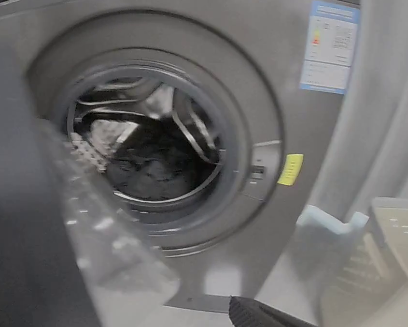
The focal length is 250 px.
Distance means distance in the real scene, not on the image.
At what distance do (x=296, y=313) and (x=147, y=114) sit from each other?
70.0 centimetres

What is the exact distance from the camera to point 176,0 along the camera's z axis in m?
0.272

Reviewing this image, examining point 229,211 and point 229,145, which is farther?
point 229,211

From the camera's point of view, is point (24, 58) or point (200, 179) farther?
point (200, 179)

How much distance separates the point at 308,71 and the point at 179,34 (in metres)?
0.168

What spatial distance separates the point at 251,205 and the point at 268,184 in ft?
0.152

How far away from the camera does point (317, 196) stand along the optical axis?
101.4 centimetres

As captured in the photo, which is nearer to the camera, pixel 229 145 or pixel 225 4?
pixel 225 4

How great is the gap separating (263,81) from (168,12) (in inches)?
5.75

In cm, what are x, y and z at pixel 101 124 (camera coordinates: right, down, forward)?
(-28.7, -11.6, 68.0)

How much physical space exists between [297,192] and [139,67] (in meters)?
0.307

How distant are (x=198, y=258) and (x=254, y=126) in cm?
29.2

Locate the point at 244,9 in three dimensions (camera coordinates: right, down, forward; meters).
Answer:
(0.058, -0.176, 0.282)

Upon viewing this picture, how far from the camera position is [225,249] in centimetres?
49.4

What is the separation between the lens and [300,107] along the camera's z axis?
34.8 centimetres

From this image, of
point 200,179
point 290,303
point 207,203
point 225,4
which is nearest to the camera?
point 225,4

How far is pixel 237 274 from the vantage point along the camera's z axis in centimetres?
53.5

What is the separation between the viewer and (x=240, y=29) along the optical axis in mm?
294

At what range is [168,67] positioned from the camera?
0.320m

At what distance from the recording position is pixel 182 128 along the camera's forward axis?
0.645 m

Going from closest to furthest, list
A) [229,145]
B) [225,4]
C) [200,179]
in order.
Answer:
[225,4]
[229,145]
[200,179]

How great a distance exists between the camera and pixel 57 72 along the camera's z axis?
0.313 m

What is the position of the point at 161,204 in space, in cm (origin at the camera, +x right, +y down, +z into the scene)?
(-8.6, 8.6, 53.1)
